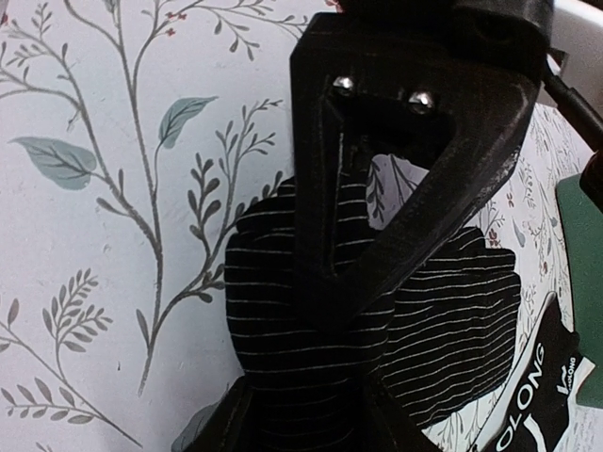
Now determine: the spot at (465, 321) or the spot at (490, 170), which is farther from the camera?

The spot at (465, 321).

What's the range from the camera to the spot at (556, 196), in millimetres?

285 millimetres.

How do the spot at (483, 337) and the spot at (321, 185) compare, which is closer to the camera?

The spot at (321, 185).

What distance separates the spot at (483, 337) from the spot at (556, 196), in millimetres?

269 millimetres.

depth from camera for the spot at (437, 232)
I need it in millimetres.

68 millimetres.

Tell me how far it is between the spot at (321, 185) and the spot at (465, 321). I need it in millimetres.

99 millimetres.

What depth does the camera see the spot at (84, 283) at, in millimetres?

80 millimetres.

